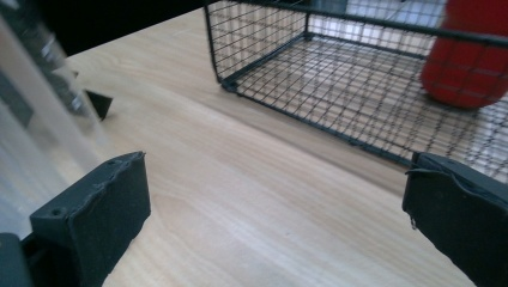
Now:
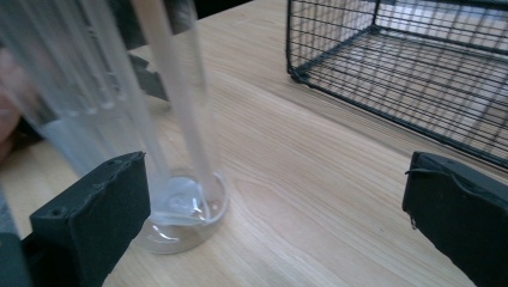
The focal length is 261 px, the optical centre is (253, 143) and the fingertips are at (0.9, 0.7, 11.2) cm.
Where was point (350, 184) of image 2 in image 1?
[264, 191]
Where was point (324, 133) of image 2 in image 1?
[247, 141]
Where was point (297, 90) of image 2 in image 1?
[227, 99]
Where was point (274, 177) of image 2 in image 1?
[193, 189]
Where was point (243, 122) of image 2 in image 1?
[169, 135]
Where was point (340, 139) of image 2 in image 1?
[262, 146]
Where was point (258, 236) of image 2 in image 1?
[168, 250]
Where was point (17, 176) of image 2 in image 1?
out of view
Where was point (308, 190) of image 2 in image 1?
[223, 200]
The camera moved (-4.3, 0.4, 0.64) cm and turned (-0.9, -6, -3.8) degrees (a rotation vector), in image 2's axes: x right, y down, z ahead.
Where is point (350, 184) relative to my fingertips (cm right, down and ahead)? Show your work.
Same point in image 1: (264, 191)
Lens distortion: small
Corrected for the turn = (264, 191) rotated by (0.9, 6, 3.8) degrees = (288, 189)
Parallax in x = 288 - 350 = -62 px
Pixels from centre = 288 - 253 = 35 px
Depth = (focal length · move right - pixels from centre · move ahead) / parallax = (261 · (-4.3) - 35 · 0.64) / (-62) = (-1122.3 - 22.4) / (-62) = -1144.7 / (-62) = 18.5 cm
Right of the camera = (x - centre x) · depth / focal length = (350 - 253) · 18.5 / 261 = 6.9 cm
Down from the camera = (y - centre y) · depth / focal length = (184 - 143) · 18.5 / 261 = 2.9 cm
Offset = (right, down, depth) - fingertips = (6.9, 2.9, 18.5) - (0.9, 0.7, 11.2) = (6.0, 2.2, 7.3) cm
Would closing now pinch that exact spot? no
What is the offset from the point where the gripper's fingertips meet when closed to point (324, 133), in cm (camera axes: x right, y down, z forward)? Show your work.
Same point in image 1: (247, 141)
Lens distortion: small
Corrected for the turn = (247, 141) rotated by (0.9, 6, 3.8) degrees = (275, 137)
Parallax in x = 275 - 324 = -49 px
Pixels from centre = 275 - 253 = 22 px
Depth = (focal length · move right - pixels from centre · move ahead) / parallax = (261 · (-4.3) - 22 · 0.64) / (-49) = (-1122.3 - 14.08) / (-49) = -1136.38 / (-49) = 23.2 cm
Right of the camera = (x - centre x) · depth / focal length = (324 - 253) · 23.2 / 261 = 6.3 cm
Down from the camera = (y - centre y) · depth / focal length = (133 - 143) · 23.2 / 261 = -0.9 cm
Offset = (right, down, depth) - fingertips = (6.3, -0.9, 23.2) - (0.9, 0.7, 11.2) = (5.4, -1.6, 12.0) cm
Would closing now pinch that exact spot? no
